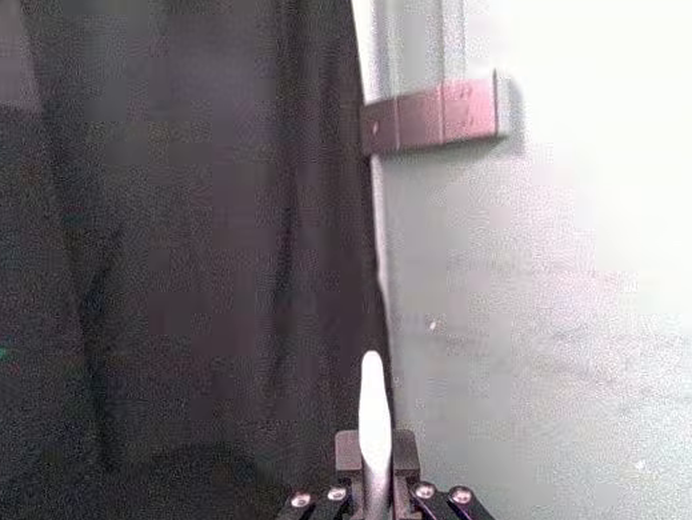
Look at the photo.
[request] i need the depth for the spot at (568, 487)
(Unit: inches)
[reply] It's roughly 29.4 inches from the lens.
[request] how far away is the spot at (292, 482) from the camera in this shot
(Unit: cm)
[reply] 95.1 centimeters, roughly.
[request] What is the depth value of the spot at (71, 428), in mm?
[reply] 775 millimeters from the camera.
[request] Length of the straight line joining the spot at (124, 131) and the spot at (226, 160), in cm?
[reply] 15.8 centimeters
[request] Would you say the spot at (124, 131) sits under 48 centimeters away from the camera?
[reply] No
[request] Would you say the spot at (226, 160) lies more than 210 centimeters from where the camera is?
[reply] No
